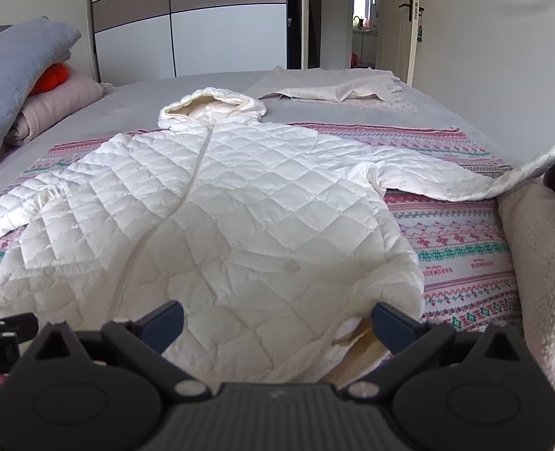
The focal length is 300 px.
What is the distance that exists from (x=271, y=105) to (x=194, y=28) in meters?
1.664

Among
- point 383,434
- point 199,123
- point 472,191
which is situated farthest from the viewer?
point 199,123

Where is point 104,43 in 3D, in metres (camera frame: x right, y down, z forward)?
(-1.455, -1.558, 1.828)

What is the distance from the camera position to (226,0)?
66.52 inches

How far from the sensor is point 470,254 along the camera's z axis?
0.302m

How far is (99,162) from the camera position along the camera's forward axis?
421mm

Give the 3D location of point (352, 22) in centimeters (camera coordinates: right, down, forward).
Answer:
(100.6, -273.0, 319.2)

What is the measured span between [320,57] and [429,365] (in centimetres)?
399.2

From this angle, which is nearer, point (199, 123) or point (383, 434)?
point (383, 434)

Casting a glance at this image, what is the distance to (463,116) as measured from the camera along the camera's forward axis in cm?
143.9

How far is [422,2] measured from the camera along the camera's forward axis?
4.897ft

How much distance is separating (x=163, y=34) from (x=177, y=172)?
7.105 ft

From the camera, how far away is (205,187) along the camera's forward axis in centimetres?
37.1

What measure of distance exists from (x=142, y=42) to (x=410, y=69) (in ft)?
6.877

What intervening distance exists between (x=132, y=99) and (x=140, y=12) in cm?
141.7

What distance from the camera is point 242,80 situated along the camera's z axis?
117.8 cm

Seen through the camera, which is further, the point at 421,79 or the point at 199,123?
the point at 421,79

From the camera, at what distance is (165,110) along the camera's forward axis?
583mm

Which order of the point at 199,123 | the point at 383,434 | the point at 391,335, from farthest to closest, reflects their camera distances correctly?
the point at 199,123, the point at 391,335, the point at 383,434

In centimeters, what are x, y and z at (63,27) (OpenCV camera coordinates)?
(-92.5, -87.2, 80.0)

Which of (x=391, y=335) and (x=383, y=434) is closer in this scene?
(x=383, y=434)

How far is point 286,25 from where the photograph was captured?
182.3cm

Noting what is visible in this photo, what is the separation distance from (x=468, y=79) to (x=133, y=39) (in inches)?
95.96
